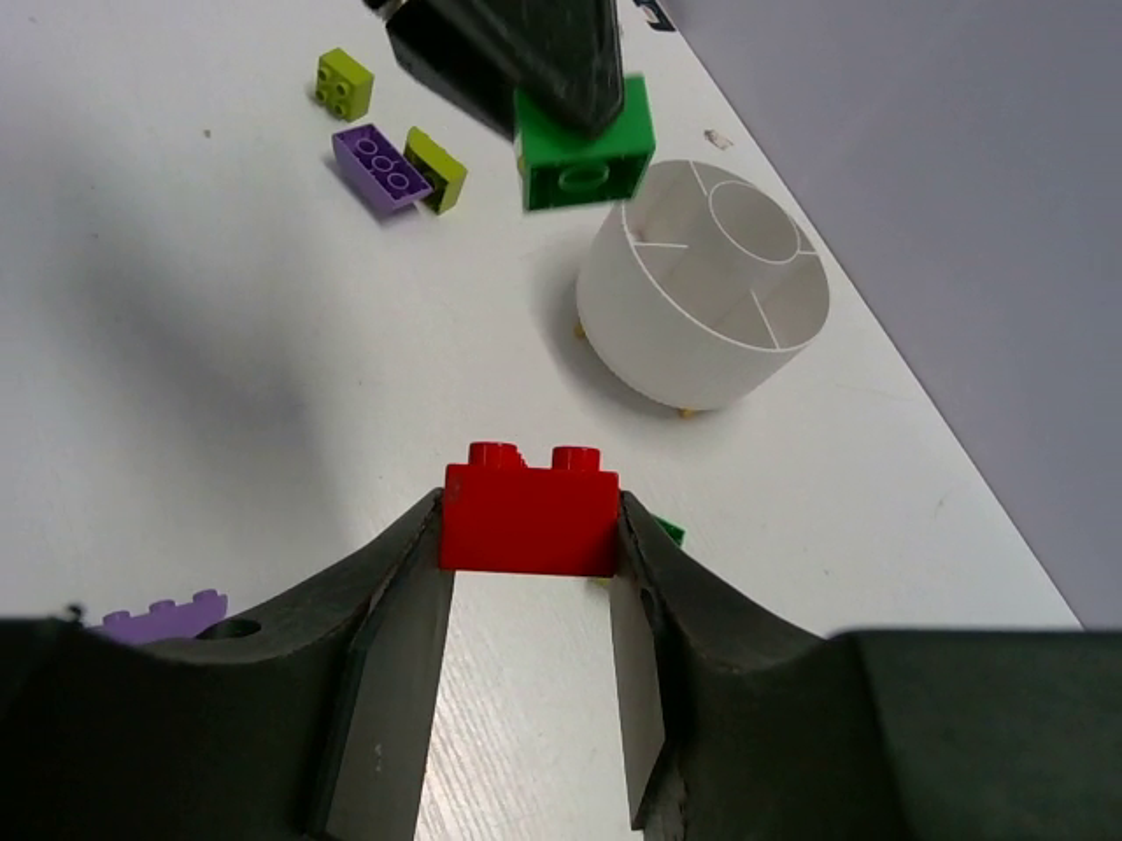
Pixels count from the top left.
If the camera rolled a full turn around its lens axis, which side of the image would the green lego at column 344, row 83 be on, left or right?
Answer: Left.
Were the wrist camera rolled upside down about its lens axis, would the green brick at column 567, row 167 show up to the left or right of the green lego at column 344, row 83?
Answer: Left.
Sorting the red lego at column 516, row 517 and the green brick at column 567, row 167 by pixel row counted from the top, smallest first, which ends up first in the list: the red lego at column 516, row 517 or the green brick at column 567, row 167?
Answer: The green brick.
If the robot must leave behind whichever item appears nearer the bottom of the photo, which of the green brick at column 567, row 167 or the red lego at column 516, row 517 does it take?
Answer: The green brick.
